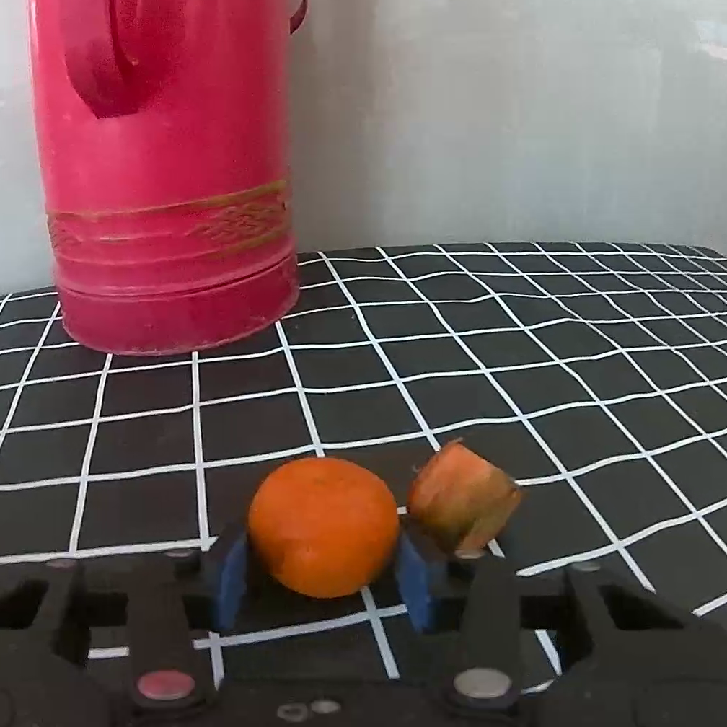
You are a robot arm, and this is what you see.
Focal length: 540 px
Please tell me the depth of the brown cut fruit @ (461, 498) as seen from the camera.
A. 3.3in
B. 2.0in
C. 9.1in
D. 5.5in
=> D
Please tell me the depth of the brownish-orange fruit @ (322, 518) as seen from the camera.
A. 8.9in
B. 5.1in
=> B
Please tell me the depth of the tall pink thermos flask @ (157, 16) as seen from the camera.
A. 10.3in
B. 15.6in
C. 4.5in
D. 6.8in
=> D
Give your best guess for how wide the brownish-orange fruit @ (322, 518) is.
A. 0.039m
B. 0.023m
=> A
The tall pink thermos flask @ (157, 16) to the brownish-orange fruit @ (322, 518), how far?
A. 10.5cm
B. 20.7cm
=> B
